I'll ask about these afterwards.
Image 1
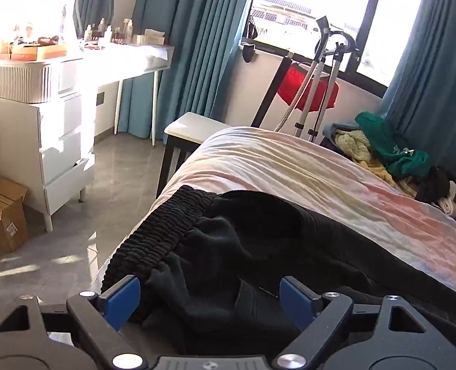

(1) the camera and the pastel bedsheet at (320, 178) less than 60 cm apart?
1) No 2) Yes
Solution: 1
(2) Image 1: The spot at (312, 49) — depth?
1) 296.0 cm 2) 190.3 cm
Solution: 2
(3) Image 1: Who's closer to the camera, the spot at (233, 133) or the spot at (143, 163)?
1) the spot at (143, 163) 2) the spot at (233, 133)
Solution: 2
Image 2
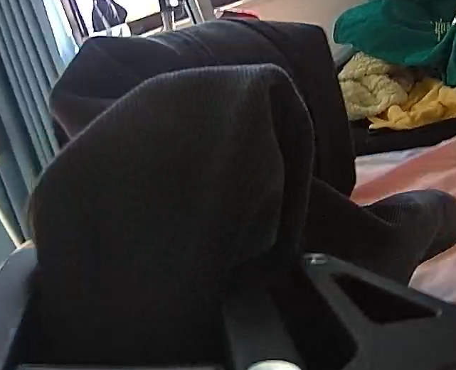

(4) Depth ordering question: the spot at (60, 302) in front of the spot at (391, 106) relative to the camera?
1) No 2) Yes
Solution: 2
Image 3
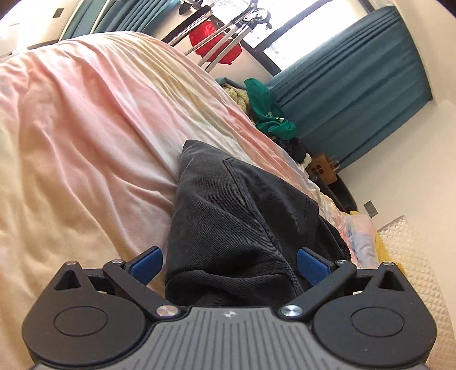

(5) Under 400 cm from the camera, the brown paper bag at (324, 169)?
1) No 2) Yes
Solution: 2
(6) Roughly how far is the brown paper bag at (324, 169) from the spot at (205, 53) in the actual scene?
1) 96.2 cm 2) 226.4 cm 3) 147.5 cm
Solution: 3
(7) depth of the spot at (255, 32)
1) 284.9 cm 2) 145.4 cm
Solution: 2
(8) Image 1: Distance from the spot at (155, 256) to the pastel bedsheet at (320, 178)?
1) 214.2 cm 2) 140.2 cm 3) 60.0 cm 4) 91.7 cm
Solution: 3
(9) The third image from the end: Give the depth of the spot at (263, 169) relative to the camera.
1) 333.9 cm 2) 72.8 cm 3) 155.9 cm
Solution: 2
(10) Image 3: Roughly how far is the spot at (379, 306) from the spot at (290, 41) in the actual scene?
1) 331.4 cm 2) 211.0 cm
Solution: 2
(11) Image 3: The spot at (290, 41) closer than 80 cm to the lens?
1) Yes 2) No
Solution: 2
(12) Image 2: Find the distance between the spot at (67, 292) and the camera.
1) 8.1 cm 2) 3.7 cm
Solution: 1
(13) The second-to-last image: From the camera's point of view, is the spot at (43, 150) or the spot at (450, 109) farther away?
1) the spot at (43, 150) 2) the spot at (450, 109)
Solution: 1
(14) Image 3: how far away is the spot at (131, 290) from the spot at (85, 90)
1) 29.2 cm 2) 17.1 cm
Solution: 1
